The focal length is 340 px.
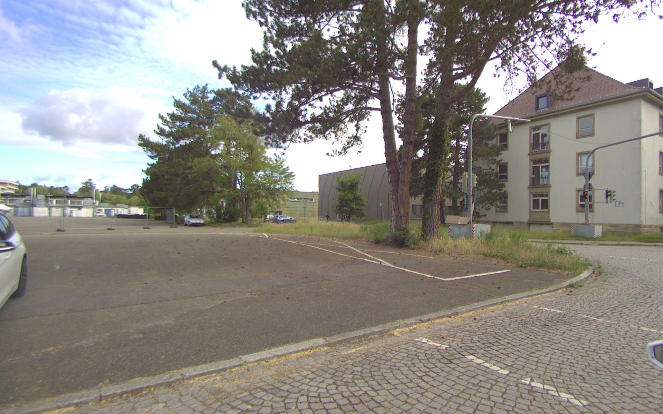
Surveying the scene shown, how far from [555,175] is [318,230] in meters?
28.5

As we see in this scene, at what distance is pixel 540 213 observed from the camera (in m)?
36.3

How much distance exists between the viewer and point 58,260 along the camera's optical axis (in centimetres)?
822

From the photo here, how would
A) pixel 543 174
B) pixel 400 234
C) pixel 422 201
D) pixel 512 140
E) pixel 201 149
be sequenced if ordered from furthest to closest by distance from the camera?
pixel 201 149
pixel 512 140
pixel 543 174
pixel 422 201
pixel 400 234

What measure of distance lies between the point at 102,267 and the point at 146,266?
880 mm

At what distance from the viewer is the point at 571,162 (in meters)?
33.9

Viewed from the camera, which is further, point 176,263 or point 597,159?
point 597,159

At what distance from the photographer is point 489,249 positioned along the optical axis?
11174mm

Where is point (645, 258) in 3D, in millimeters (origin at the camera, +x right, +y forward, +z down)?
(11088, 12115, 1690)

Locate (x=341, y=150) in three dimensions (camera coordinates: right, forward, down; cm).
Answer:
(47, 2048, -339)

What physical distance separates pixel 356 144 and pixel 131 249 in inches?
535

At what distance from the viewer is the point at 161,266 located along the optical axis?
7.92 meters

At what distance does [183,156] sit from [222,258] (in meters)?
38.6

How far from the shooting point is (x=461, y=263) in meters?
9.74

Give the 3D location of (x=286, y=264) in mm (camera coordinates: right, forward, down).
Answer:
(-1243, 8827, 1377)

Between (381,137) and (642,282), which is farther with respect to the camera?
(381,137)

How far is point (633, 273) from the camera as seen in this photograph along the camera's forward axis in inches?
358

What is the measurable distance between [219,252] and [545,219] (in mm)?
36325

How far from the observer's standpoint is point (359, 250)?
1220 cm

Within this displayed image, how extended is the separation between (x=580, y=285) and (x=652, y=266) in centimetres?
513

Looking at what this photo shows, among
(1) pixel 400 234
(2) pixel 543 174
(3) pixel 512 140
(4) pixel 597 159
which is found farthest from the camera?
(3) pixel 512 140

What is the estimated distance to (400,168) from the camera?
14588mm

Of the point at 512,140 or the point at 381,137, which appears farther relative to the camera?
the point at 512,140
